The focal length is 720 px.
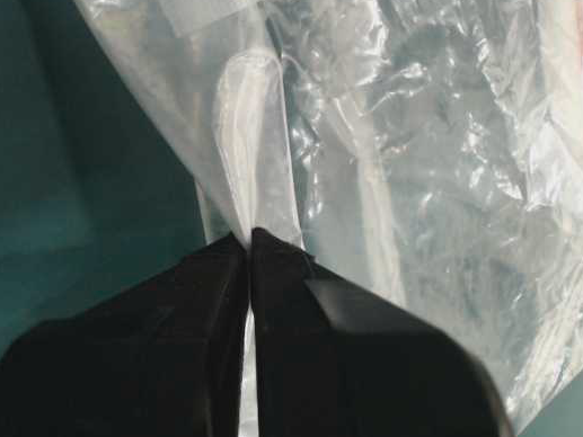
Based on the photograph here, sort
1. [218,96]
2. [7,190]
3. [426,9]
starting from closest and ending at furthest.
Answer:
[7,190], [218,96], [426,9]

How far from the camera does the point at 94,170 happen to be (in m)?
0.143

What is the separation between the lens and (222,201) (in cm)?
16.7

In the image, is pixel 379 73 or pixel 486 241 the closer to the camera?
pixel 379 73

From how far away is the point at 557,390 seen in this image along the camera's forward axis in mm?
283

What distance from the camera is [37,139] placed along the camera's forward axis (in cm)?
13.5

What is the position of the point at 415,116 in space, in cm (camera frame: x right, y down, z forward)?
(3.4, -2.8, 19.8)

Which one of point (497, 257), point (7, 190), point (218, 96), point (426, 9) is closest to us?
point (7, 190)

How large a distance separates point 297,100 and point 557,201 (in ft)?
0.395

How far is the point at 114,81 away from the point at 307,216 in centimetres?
5.9

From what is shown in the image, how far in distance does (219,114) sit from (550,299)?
15.3cm

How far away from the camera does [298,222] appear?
181mm

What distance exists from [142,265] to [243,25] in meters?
0.061

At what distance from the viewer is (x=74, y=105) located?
0.139 meters

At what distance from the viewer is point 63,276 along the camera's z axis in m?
0.142

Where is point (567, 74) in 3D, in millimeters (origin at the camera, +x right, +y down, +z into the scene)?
(96, -50, 250)

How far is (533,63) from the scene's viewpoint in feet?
0.773

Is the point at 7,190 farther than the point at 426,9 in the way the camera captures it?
No

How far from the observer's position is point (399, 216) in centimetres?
19.9

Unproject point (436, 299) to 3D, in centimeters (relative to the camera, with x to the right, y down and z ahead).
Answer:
(4.4, 2.4, 21.9)

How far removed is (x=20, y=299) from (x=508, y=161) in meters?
0.155

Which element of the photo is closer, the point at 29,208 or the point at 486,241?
the point at 29,208

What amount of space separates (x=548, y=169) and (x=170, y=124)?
0.143 metres
